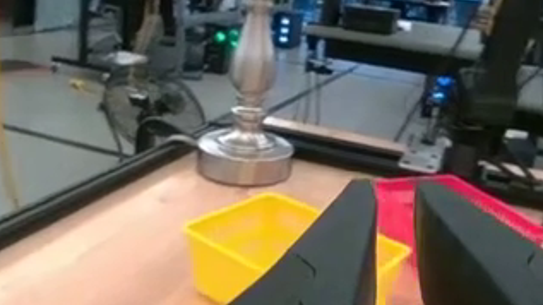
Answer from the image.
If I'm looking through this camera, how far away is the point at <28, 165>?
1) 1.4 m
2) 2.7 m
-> 2
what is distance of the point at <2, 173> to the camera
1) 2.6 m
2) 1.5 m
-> 1
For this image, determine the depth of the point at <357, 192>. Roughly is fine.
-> 0.1 m
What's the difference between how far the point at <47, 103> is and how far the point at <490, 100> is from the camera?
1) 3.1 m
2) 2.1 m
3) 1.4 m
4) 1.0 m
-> 1
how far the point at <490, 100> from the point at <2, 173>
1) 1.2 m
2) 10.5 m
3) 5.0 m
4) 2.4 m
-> 4
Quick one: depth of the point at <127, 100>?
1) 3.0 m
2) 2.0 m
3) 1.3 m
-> 1
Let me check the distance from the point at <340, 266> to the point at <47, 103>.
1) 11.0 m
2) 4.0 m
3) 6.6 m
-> 2
